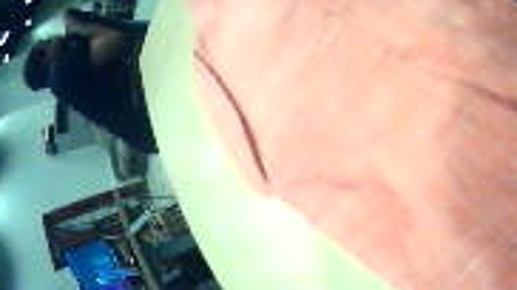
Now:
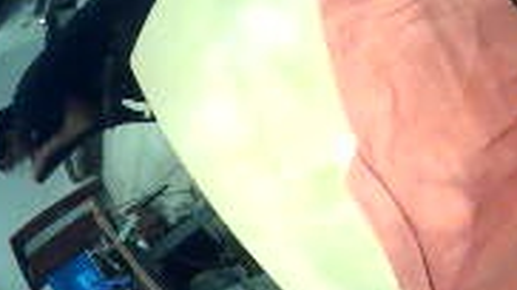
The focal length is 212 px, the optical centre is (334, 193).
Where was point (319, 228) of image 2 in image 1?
[246, 228]
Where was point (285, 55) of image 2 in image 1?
[214, 18]
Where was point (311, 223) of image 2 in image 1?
[238, 219]
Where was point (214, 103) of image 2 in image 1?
[173, 84]
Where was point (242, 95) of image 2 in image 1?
[187, 69]
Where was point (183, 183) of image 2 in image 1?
hidden
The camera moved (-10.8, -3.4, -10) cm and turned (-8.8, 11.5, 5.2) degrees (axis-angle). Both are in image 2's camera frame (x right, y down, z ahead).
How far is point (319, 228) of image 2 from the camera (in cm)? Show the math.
Same point in image 1: (246, 228)
Lens distortion: small
With the camera's turn undone = (246, 228) rotated by (8.8, -11.5, -5.2) degrees = (195, 208)
Parallax in x = 195 - 319 = -124 px
Pixels from centre = 195 - 334 = -139 px
Depth = (focal length * move right - pixels from centre * move ahead) / parallax = (212 * (-10.8) - (-139) * (-10)) / (-124) = (-2289.6 - 1390) / (-124) = -3679.6 / (-124) = 29.7 cm
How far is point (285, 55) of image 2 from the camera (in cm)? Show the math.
Same point in image 1: (214, 18)
Lens distortion: too large to triangulate
Depth: about 19.8 cm
